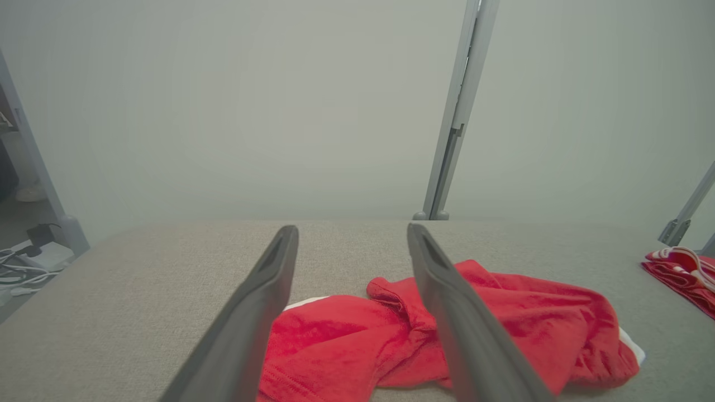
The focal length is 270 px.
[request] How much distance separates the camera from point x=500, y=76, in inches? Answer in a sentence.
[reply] Point x=500, y=76 lies at roughly 26.5 in from the camera.
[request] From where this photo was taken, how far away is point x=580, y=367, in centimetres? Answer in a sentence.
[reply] Point x=580, y=367 has a depth from the camera of 22.1 cm.
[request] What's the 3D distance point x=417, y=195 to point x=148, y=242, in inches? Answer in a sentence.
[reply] In the real scene, point x=417, y=195 and point x=148, y=242 are separated by 25.3 in, point to point.
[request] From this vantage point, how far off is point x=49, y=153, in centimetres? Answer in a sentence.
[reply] Point x=49, y=153 appears at a camera distance of 60.3 cm.
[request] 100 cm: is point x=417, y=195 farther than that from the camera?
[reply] nope
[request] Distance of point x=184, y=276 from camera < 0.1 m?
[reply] nope
